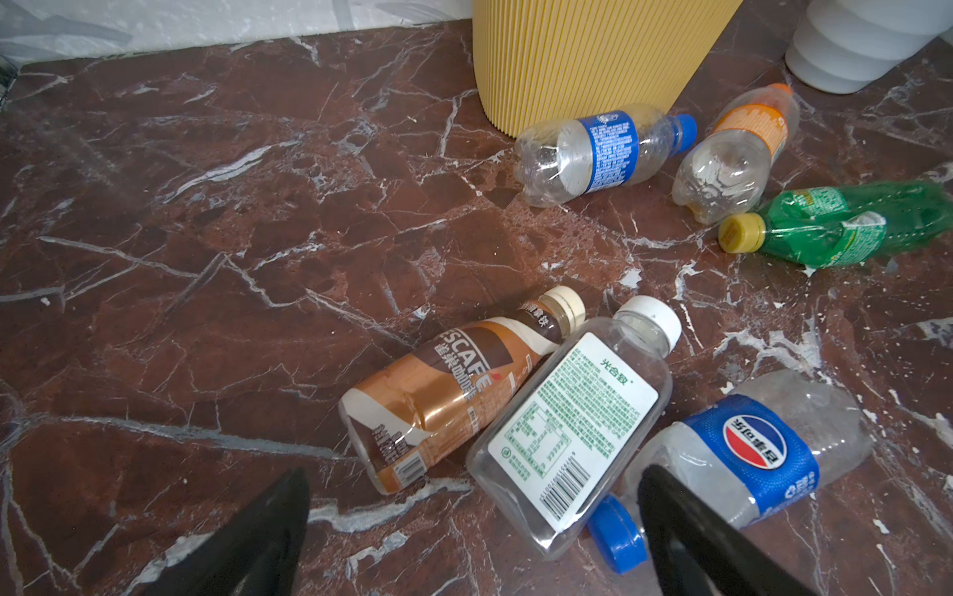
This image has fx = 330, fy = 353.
- Is the brown bottle at column 415, row 410 within a 10 centimetres straight-line reach from the fingertips of the gripper?
A: No B: Yes
- B: Yes
- Direction check: does moving the Pepsi bottle at column 779, row 439 to the brown bottle at column 415, row 410 mean going left or right in the image?
A: left B: right
- A: left
